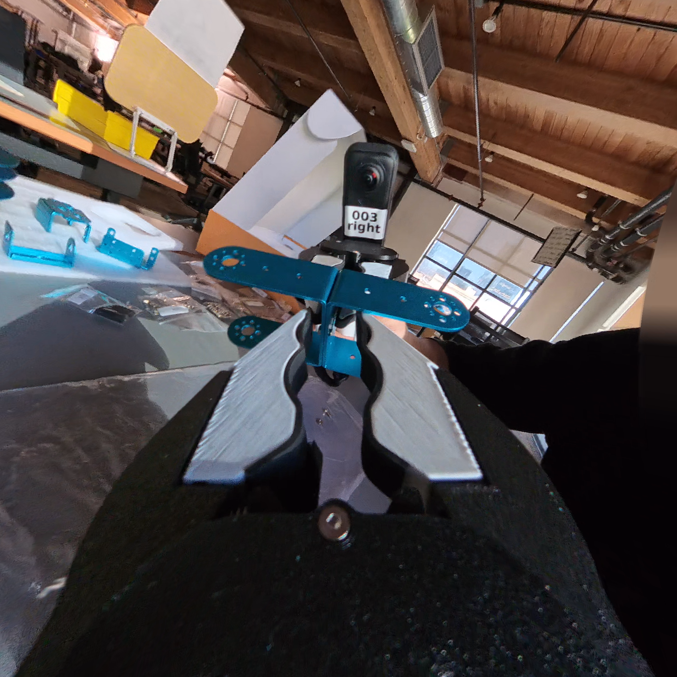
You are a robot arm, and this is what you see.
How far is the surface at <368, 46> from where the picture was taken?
312.1 cm
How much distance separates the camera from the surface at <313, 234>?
82.7 cm
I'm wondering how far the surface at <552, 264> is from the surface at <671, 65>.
195.5 cm
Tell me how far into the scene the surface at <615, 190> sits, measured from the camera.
345.0 cm
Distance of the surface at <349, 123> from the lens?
44.4 cm
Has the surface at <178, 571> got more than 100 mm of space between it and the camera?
no
